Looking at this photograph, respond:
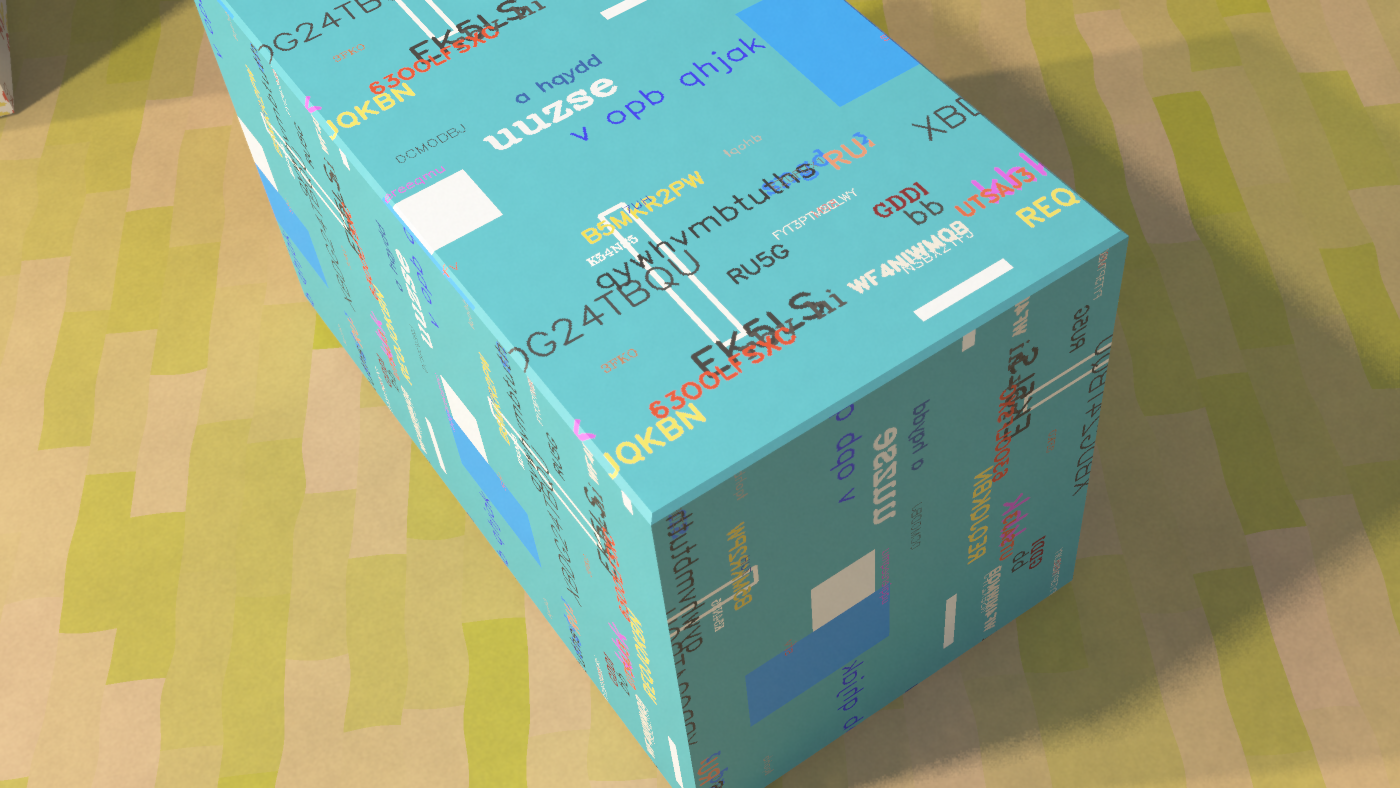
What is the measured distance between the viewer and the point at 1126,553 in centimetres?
28.5

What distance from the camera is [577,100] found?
24.1cm

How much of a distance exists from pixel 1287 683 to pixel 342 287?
160mm

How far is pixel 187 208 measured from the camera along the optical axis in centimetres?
34.9

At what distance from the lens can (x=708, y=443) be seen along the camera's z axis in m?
0.204

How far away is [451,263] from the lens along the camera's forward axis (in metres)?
0.225

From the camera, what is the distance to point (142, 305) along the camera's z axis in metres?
0.334

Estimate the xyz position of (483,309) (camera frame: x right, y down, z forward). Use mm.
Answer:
(-26, -10, 219)

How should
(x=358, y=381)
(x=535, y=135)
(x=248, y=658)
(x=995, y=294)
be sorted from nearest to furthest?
(x=995, y=294) → (x=535, y=135) → (x=248, y=658) → (x=358, y=381)

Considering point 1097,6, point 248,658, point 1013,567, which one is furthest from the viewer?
point 1097,6

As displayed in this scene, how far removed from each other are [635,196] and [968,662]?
94mm

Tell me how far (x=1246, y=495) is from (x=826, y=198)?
105 millimetres

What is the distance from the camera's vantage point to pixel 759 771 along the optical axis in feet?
0.850

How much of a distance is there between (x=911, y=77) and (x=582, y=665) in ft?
0.339

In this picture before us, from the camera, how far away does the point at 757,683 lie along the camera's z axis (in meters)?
0.240

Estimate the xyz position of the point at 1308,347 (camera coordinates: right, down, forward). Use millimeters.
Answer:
(104, -8, 308)

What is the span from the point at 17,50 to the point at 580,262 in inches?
8.42

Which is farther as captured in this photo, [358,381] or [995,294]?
[358,381]

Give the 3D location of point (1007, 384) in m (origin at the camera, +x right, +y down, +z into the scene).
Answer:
(0.039, -0.001, 0.227)

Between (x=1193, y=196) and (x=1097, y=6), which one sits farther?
(x=1097, y=6)

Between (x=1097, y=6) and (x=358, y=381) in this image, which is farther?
(x=1097, y=6)

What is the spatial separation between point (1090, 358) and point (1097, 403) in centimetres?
1.2

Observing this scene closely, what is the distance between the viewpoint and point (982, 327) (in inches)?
8.41
